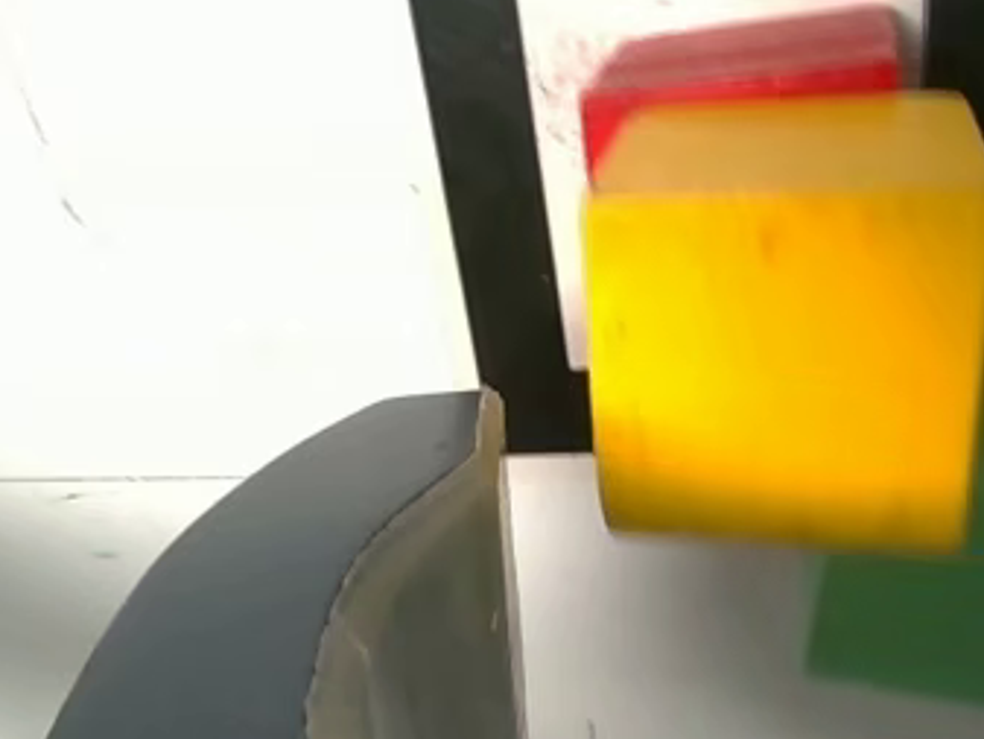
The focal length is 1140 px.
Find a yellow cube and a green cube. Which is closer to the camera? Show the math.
Yellow cube: pixel (786, 252), depth ≈ 11.8 cm
Green cube: pixel (982, 623), depth ≈ 22.1 cm
Compare the depths: 11.8 < 22.1
Closer to the camera: yellow cube
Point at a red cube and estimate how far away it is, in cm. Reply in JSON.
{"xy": [833, 54], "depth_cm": 15.0}
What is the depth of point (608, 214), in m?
0.12
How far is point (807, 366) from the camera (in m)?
0.12
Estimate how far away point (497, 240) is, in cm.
20.4
